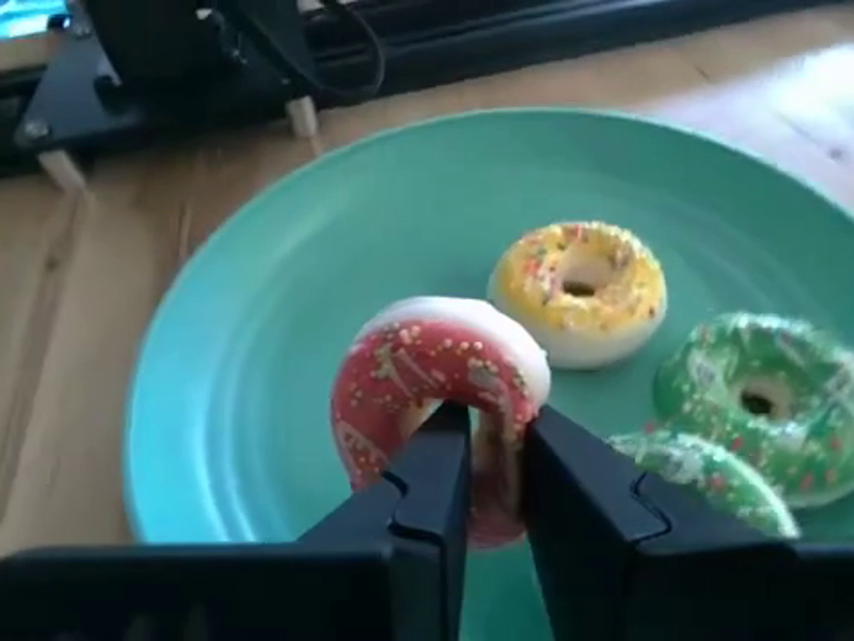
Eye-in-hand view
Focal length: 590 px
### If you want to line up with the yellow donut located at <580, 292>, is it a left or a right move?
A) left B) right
B

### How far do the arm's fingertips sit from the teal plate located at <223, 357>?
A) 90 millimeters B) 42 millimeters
A

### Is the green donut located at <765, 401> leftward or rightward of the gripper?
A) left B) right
B

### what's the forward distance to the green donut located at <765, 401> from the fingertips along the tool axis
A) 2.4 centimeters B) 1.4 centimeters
A

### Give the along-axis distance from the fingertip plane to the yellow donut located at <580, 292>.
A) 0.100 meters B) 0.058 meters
B

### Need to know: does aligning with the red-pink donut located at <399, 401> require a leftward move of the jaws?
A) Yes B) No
A

